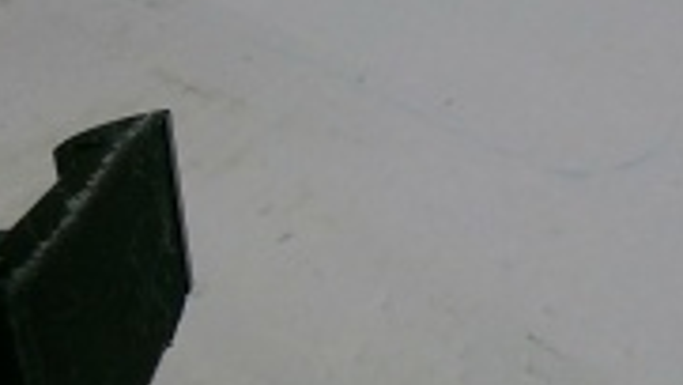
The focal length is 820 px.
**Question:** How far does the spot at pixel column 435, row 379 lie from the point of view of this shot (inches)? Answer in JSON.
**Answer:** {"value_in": 8.6}

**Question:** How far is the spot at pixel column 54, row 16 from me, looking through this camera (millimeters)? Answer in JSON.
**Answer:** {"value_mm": 378}

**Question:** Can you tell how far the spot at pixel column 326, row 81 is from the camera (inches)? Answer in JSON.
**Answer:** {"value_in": 12.8}

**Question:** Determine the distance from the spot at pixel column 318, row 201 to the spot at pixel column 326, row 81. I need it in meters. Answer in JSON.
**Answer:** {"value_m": 0.070}

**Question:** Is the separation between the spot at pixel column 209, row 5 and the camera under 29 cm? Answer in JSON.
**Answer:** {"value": false}

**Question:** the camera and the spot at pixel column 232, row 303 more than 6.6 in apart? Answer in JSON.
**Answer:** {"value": true}

